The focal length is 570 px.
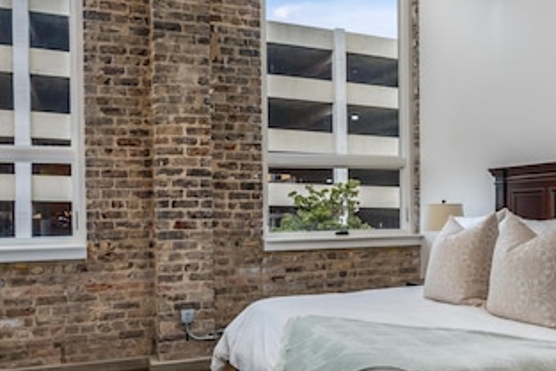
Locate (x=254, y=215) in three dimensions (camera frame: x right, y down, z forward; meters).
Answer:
(-0.18, 0.26, 4.87)

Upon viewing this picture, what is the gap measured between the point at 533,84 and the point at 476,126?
690 millimetres

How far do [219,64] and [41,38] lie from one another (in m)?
1.34

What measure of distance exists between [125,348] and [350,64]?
3146 millimetres

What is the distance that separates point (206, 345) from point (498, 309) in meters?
2.51

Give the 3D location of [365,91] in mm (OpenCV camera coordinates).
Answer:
(833, -883, 5363)

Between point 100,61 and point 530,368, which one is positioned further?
point 100,61

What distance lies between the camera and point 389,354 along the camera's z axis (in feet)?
6.84

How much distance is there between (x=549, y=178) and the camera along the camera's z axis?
3.62 metres

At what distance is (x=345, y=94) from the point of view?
17.4ft

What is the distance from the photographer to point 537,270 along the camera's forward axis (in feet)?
8.53

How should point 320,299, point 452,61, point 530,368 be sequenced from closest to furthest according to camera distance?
point 530,368
point 320,299
point 452,61

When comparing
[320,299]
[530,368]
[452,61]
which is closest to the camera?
[530,368]

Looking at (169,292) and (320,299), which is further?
(169,292)

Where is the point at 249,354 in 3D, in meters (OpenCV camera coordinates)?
(-0.14, 0.89, 3.00)

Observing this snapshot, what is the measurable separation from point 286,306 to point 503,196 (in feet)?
6.41

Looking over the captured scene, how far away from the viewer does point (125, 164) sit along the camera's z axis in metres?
4.60

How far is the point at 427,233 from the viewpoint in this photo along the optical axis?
523 cm

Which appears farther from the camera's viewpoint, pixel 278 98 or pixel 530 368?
pixel 278 98

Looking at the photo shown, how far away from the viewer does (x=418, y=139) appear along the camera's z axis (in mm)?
5387

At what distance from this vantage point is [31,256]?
4280 millimetres

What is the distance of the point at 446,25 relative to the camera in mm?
4894

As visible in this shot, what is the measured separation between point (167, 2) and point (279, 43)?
1063 millimetres
